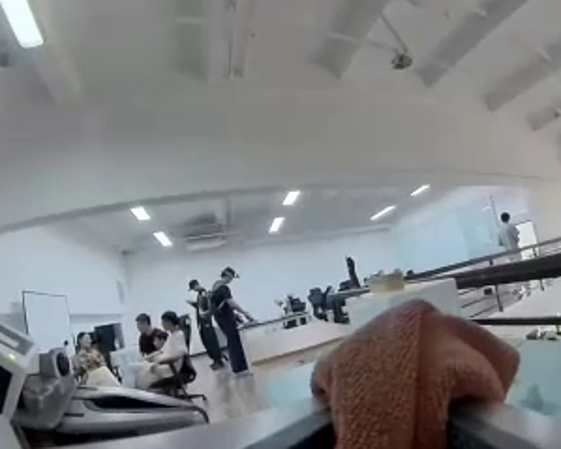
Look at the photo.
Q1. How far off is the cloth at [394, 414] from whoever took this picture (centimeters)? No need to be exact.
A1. 7 cm.

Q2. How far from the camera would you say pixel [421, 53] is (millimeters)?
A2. I'd say 3214 mm.

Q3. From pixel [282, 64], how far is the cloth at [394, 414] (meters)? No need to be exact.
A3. Straight line: 3.76 m.

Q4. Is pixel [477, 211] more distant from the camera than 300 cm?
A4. Yes.

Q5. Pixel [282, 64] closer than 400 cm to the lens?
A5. Yes.

